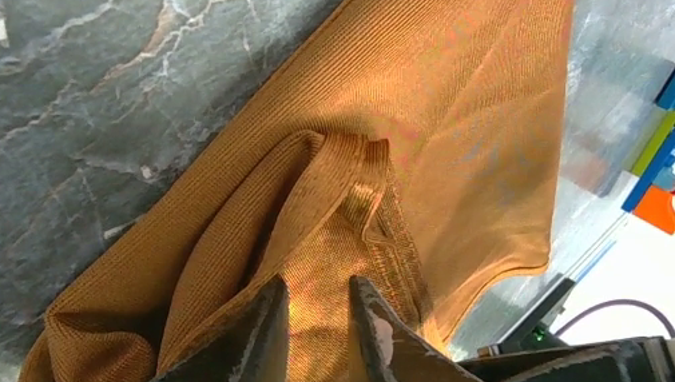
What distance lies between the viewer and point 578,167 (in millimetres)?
354

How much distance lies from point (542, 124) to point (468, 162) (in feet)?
0.131

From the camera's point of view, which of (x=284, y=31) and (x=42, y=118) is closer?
(x=42, y=118)

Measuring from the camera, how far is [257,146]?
0.372ft

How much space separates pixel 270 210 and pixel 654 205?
0.501m

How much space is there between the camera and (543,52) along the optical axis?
0.589ft

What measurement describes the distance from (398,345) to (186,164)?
0.050 metres

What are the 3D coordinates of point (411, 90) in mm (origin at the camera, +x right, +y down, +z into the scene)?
(18, -24, 143)

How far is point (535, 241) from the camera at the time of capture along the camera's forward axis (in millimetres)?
300

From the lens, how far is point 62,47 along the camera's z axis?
0.077m

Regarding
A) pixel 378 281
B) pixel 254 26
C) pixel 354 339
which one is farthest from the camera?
pixel 378 281

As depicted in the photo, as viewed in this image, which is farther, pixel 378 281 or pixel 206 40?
pixel 378 281

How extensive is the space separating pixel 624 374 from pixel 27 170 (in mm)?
165

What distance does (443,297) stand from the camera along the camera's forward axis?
0.265m

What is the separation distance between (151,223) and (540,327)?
1.672ft

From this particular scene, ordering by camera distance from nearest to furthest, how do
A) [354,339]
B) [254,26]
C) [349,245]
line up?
[254,26] → [354,339] → [349,245]

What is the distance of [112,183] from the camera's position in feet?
0.312

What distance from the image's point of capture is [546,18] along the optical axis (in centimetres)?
16.8

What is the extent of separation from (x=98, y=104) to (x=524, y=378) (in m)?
0.162

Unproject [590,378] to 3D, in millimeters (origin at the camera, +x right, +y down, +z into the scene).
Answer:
(76, 57, 174)

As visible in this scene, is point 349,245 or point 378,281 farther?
point 378,281

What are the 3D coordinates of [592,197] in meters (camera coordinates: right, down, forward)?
(0.195, 0.005, 0.448)

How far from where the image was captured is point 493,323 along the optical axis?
0.439 m
